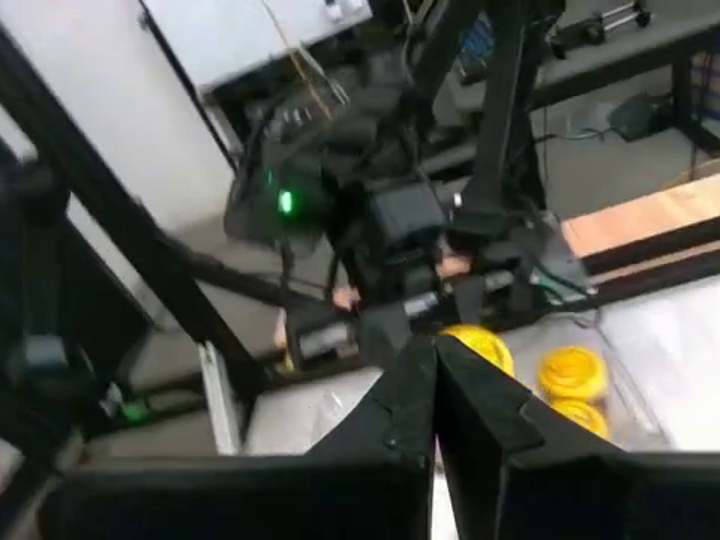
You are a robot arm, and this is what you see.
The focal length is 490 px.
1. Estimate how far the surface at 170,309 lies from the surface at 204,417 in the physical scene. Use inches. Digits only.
7.2
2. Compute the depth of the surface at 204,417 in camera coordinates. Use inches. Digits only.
26.2
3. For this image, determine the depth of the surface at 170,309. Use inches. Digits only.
22.3
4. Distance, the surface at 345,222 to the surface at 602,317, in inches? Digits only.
13.0
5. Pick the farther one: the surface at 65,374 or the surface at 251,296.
surface at 65,374
